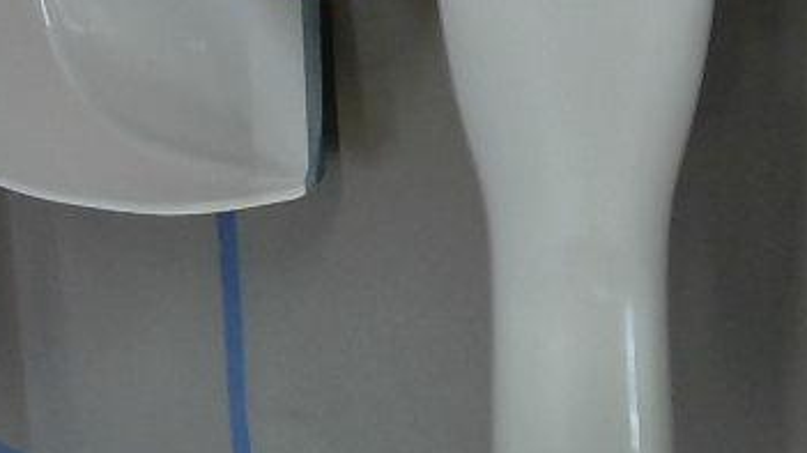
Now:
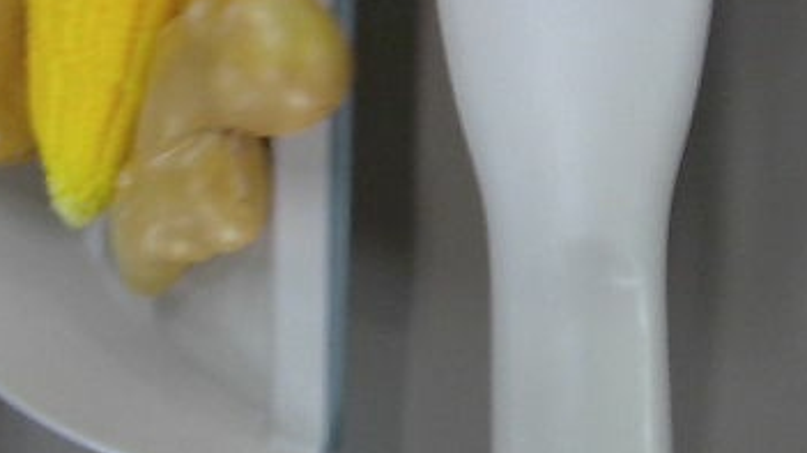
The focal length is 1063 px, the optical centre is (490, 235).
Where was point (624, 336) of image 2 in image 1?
moved
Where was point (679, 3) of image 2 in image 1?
moved
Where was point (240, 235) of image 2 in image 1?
moved
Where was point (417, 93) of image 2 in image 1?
out of view
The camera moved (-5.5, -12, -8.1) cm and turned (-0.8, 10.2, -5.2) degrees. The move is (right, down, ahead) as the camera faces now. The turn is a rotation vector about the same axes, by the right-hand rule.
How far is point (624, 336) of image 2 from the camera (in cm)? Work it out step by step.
Same point in image 1: it moved, so can't triangulate
Depth by eye ≈ 13.5 cm
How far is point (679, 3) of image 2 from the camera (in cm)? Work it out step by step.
Same point in image 1: it moved, so can't triangulate
Depth by eye ≈ 13.9 cm
